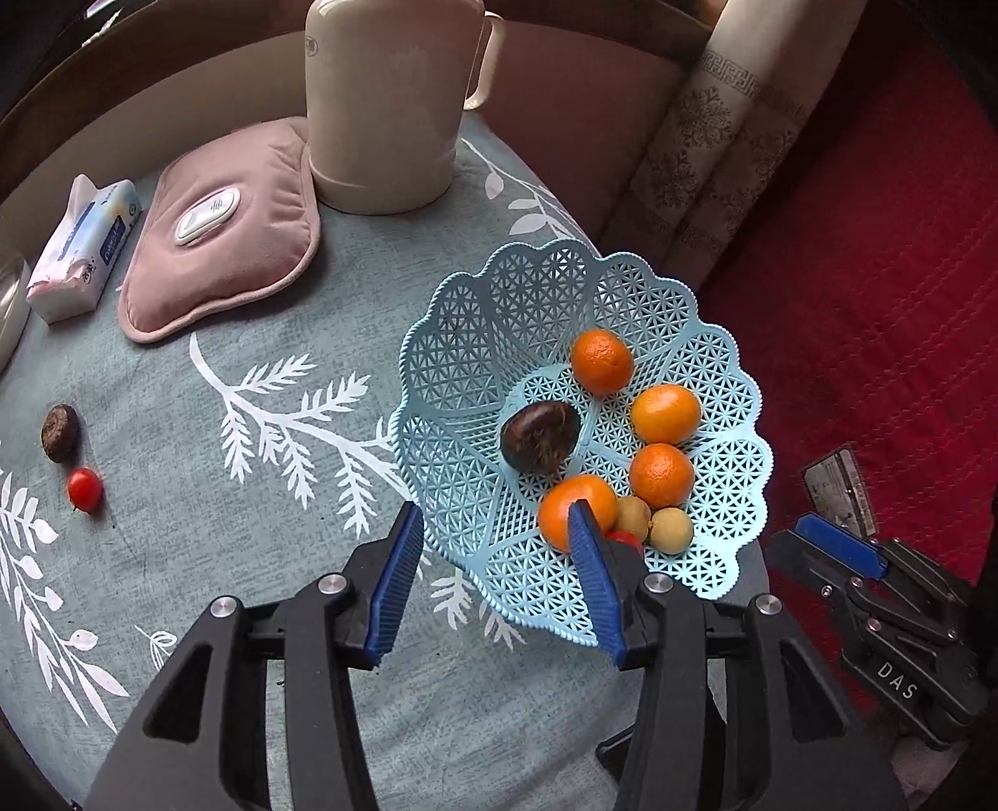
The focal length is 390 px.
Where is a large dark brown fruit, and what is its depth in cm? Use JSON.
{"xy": [540, 435], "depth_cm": 17.9}
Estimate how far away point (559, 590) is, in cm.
16.8
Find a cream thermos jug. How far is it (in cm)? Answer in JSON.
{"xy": [390, 100], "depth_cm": 18.1}
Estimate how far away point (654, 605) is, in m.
0.07
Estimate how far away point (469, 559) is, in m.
0.15
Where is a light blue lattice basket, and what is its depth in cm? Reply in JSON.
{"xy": [518, 300], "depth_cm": 22.0}
